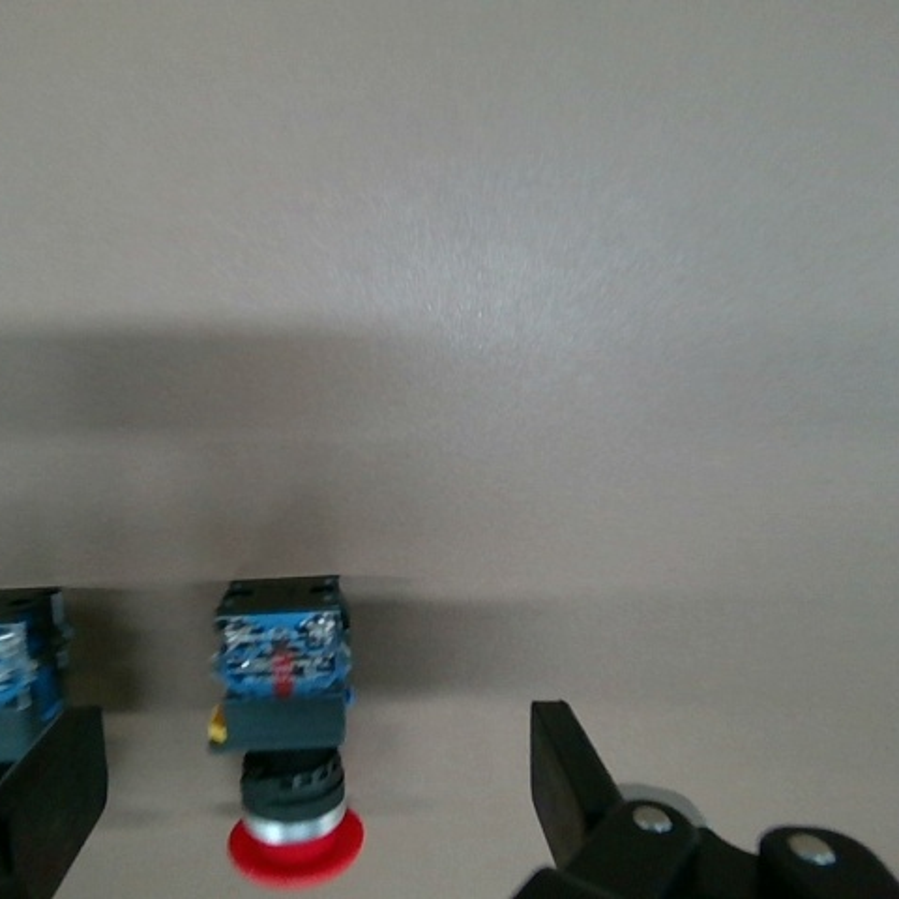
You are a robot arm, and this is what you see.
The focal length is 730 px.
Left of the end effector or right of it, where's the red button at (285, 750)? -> Left, I think.
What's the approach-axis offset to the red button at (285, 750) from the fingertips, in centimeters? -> Around 3.0 centimeters to go.
